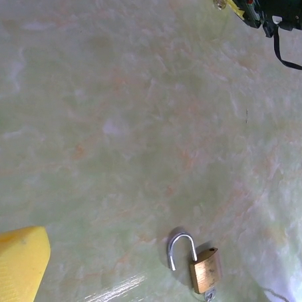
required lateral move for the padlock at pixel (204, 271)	Right
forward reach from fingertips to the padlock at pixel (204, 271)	139 mm
